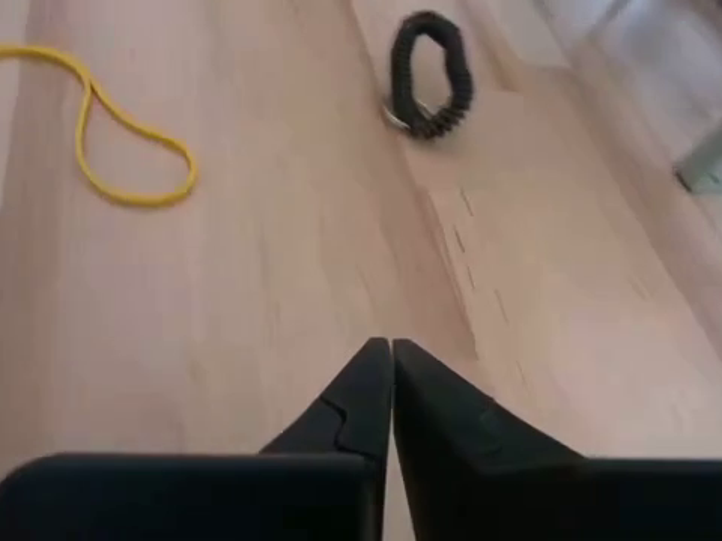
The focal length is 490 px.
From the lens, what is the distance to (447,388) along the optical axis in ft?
0.257

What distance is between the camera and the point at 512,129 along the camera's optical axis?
23.6 centimetres

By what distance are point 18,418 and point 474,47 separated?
263 mm

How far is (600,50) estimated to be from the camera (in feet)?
1.033

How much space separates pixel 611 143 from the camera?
25.7 centimetres

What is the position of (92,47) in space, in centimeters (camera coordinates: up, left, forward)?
(8.5, 10.2, 18.1)

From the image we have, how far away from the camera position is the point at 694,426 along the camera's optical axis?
0.572ft

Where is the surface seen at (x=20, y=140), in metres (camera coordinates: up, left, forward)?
(0.041, 0.108, 0.151)

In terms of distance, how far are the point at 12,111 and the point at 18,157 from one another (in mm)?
20

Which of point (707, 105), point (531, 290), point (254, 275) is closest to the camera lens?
point (254, 275)

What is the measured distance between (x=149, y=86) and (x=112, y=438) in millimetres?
128

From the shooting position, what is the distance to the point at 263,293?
14.9 cm

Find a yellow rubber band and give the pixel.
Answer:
(100, 129)

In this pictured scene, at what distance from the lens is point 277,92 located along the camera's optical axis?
0.653 ft

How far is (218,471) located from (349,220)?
0.478ft

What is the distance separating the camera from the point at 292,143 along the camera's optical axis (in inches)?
7.35

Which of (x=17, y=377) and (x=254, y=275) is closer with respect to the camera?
(x=17, y=377)
